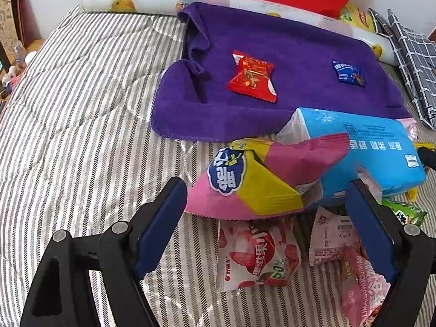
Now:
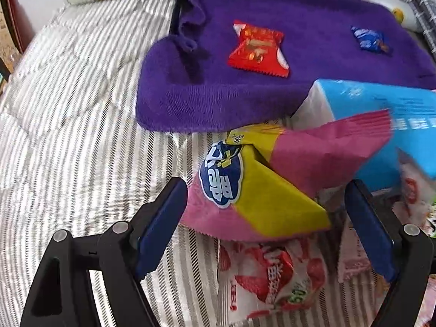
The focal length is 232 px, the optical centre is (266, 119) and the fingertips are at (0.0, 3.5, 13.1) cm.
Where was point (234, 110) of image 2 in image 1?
[232, 126]
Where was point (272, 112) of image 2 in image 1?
[262, 130]
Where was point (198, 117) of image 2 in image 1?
[204, 129]
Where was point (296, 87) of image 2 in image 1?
[281, 112]
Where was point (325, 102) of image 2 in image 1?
[304, 125]
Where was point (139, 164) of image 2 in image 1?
[152, 163]
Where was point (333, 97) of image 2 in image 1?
[310, 122]
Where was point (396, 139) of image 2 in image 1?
[357, 156]
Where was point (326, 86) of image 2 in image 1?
[305, 113]
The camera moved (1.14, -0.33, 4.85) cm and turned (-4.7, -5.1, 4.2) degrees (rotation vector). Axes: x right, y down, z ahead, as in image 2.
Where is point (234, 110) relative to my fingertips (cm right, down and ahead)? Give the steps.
Match in image 1: (232, 126)
Lens distortion: small
With the camera's turn undone = (232, 126) rotated by (4.7, 5.1, -4.2) degrees = (253, 109)
Disparity in x = 253 - 234 = 19 px
Pixels from centre = 253 - 266 = -13 px
Depth = (focal length * move right - pixels from centre * move ahead) / disparity = (232 * 1.14 - (-13) * 4.85) / 19 = (264.48 - (-63.05)) / 19 = 327.53 / 19 = 17.2 cm
Right of the camera = (x - centre x) * depth / focal length = (234 - 266) * 17.2 / 232 = -2.4 cm
Down from the camera = (y - centre y) * depth / focal length = (110 - 119) * 17.2 / 232 = -0.7 cm
Offset = (right, down, depth) - fingertips = (-2.4, -0.7, 17.2) - (0.0, 3.5, 13.1) = (-2.4, -4.2, 4.1) cm
Would closing now pinch that exact spot? no
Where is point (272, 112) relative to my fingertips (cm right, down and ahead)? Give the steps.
Match in image 1: (262, 130)
Lens distortion: too large to triangulate
Depth ~ 18.3 cm
Right of the camera = (x - centre x) * depth / focal length = (272 - 266) * 18.3 / 232 = 0.5 cm
Down from the camera = (y - centre y) * depth / focal length = (112 - 119) * 18.3 / 232 = -0.6 cm
Offset = (right, down, depth) - fingertips = (0.5, -0.6, 18.3) - (0.0, 3.5, 13.1) = (0.5, -4.1, 5.2) cm
Would closing now pinch that exact spot? no
